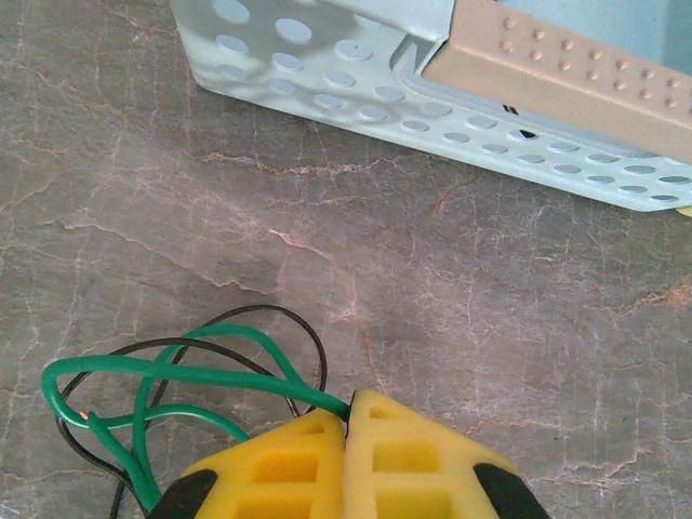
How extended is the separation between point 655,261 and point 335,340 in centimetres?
15.0

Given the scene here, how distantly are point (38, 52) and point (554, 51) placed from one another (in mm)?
150

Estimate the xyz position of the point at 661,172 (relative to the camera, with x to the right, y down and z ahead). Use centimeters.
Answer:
(10.3, -2.8, 13.6)

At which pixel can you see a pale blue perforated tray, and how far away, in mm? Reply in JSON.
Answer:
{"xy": [325, 76], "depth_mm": 115}

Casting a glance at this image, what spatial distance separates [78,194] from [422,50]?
0.374 feet

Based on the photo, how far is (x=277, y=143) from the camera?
5.95 inches

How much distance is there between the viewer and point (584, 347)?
0.577ft

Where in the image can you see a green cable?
(162,373)

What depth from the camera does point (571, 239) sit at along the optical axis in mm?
178

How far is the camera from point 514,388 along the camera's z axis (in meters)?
0.17

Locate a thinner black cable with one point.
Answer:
(321,350)

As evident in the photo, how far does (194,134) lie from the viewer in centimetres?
14.4

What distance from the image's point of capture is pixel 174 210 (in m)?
0.14

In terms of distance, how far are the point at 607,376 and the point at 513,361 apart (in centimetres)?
4.6

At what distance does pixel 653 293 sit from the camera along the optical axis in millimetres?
187

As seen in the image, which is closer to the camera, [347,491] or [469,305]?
[347,491]

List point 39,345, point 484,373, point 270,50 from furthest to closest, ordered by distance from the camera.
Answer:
point 484,373 → point 39,345 → point 270,50

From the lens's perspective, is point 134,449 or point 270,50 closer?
point 270,50

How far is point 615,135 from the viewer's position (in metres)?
0.09

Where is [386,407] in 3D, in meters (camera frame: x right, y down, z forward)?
(0.009, 0.029, 0.085)

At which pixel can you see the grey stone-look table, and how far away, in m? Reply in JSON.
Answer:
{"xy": [487, 281], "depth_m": 0.167}
